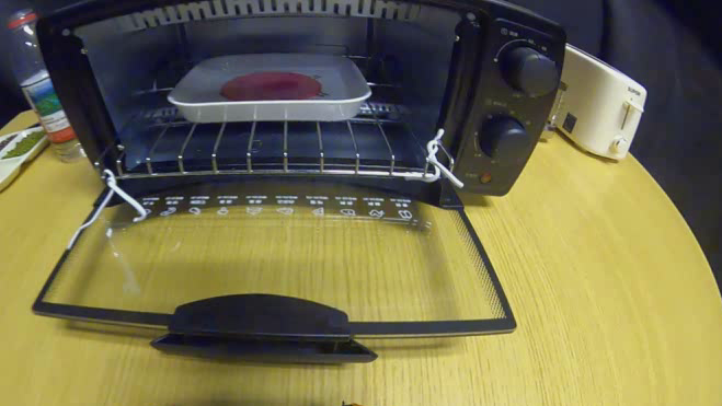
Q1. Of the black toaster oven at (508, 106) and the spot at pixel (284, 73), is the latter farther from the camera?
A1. Yes.

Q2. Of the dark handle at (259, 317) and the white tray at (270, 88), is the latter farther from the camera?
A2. Yes.

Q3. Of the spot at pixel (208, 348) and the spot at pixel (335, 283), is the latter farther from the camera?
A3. Yes.

